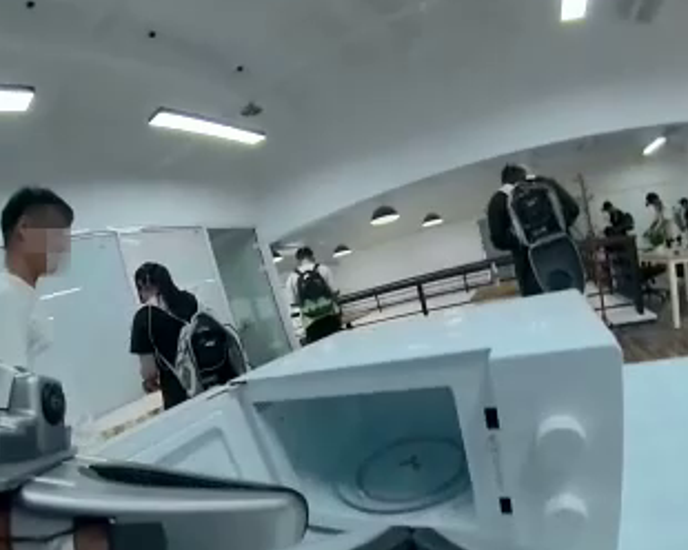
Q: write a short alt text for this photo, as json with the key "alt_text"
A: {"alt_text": "an open, empty white microwave in a bright room with several people wearing backpacks in the background"}
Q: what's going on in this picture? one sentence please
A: a white microwave stands with its door open in front of the camera, with robot parts at the lower left and people with backpacks around the room behind it.
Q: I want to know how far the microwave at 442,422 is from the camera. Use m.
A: About 0.51 m
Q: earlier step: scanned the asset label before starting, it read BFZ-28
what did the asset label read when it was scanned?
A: the asset label read BFZ-28.
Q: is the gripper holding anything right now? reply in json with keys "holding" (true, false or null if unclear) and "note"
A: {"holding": false, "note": "nothing can be seen held in the gripper"}
